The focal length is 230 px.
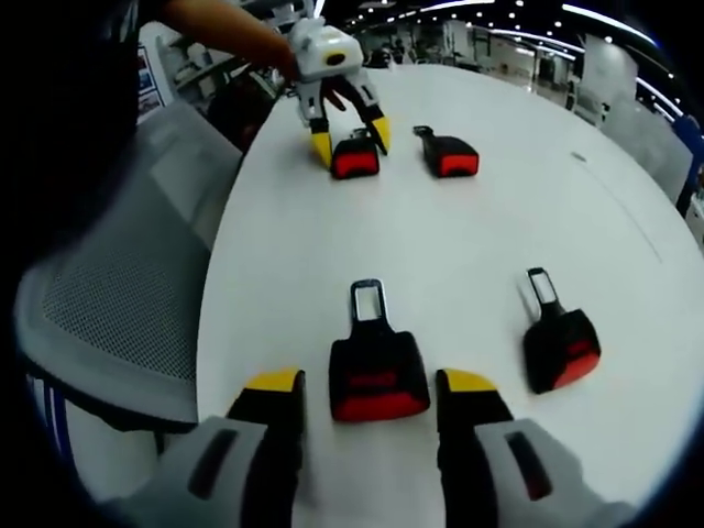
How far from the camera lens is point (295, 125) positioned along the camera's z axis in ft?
1.354

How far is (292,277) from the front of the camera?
0.581ft

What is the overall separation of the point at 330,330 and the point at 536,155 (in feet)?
1.230

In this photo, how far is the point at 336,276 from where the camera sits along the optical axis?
17.2 centimetres

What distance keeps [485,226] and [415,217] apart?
64 millimetres

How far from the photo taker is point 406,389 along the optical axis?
97 millimetres

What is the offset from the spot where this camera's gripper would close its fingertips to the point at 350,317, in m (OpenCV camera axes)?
(-0.011, -0.031, 0.026)

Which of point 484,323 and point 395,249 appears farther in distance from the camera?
point 395,249

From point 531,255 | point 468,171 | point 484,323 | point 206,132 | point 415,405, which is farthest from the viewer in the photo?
point 206,132

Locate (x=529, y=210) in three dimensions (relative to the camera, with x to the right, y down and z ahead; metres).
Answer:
(0.171, -0.060, 0.184)

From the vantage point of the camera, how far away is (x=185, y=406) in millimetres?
122

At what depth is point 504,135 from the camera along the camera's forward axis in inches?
11.41

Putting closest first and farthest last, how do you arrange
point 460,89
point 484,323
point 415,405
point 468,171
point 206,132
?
point 415,405 < point 484,323 < point 468,171 < point 206,132 < point 460,89

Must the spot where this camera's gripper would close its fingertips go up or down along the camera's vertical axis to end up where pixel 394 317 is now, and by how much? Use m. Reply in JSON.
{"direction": "up", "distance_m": 0.031}

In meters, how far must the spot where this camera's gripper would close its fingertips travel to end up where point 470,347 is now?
0.065

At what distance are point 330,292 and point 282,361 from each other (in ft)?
0.196

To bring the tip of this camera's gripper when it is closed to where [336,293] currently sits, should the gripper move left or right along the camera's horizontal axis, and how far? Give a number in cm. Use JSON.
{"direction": "left", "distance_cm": 2.1}

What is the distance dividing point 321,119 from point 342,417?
0.292 metres

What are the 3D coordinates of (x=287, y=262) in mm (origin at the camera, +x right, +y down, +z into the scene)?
(-61, -6, 187)

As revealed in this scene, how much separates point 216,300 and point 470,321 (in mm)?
202

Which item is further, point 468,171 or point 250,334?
point 468,171

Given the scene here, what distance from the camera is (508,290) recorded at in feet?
0.468

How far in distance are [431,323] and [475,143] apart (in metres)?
0.284

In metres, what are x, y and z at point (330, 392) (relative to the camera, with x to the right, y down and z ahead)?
(-0.015, 0.063, 0.107)

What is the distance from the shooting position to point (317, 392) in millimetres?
125

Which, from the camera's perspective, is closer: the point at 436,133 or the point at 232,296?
the point at 232,296

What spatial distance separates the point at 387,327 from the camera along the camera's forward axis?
0.423ft
